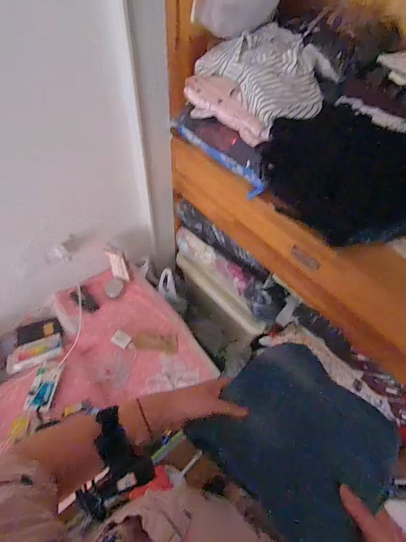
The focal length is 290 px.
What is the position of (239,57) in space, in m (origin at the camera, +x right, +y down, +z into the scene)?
(0.085, -0.502, 0.674)

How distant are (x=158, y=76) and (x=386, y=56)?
550mm

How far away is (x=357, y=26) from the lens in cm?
66.3

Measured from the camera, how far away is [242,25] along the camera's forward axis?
700 millimetres

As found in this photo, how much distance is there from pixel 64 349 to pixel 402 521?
122.6 centimetres

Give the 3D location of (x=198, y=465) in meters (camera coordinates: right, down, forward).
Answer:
(-0.006, 0.270, 0.398)

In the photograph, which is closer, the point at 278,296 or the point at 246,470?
the point at 246,470

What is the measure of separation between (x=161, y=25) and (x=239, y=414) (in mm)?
845

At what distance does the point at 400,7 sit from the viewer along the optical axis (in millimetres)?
752

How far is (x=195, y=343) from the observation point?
1.041 meters

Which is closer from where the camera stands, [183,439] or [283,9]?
[183,439]

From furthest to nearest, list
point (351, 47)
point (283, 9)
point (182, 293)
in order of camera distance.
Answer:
point (182, 293)
point (283, 9)
point (351, 47)

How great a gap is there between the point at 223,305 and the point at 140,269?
0.401 metres

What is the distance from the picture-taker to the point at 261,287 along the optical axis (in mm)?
1060

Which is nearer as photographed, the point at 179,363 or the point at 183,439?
the point at 183,439

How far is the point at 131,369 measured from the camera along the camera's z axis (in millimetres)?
994

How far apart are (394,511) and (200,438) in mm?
959

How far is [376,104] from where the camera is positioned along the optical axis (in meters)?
0.661

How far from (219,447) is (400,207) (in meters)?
0.652

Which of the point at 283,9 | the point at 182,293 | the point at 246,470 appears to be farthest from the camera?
the point at 182,293

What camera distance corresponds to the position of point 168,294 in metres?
1.126

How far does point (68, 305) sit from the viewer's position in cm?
106.9

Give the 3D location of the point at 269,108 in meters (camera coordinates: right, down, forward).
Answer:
(0.143, -0.347, 0.613)
